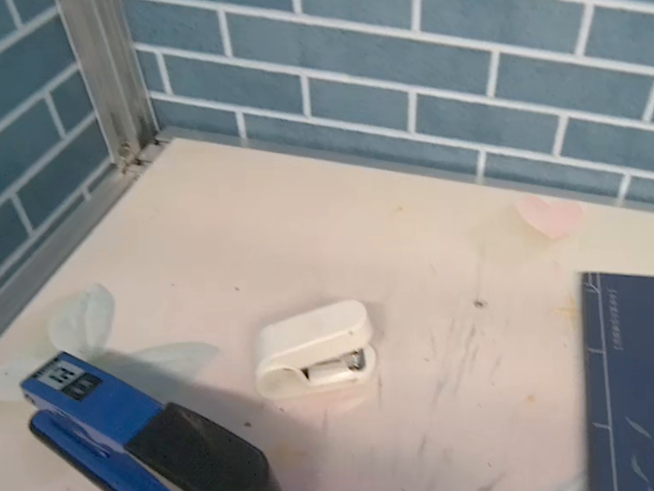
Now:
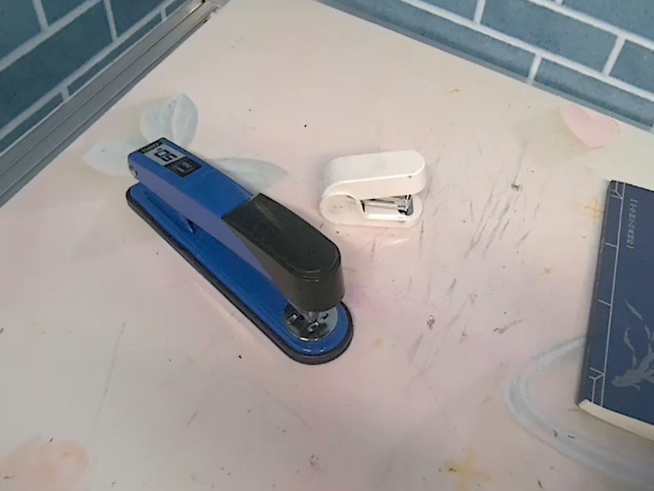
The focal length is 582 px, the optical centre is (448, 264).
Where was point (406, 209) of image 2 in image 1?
[357, 364]
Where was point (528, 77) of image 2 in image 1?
[476, 175]
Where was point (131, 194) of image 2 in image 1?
[35, 422]
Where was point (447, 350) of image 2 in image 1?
out of view
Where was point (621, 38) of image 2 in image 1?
[564, 117]
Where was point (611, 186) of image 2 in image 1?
[584, 279]
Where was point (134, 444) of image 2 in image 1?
out of view
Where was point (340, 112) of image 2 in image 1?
[275, 264]
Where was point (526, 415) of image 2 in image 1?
out of view
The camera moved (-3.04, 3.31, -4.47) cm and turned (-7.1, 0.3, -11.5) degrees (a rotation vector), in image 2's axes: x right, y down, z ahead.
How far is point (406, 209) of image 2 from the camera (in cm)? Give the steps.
Match in image 1: (357, 364)
Lens distortion: small, but non-square pixels can throw off triangulation
Estimated depth ≈ 36.9 cm
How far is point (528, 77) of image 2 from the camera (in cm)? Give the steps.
Match in image 1: (476, 175)
Lens distortion: small, but non-square pixels can throw off triangulation
Estimated depth ≈ 53.4 cm
